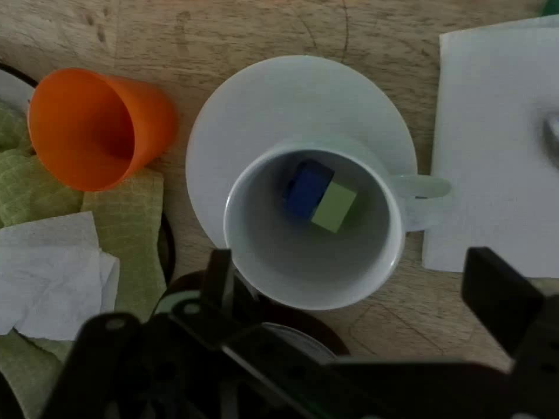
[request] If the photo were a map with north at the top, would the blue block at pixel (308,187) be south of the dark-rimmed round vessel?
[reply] No.
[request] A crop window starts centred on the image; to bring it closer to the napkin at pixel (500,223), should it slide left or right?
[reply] Right.
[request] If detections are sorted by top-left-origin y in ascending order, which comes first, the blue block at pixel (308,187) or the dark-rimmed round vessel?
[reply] The blue block.
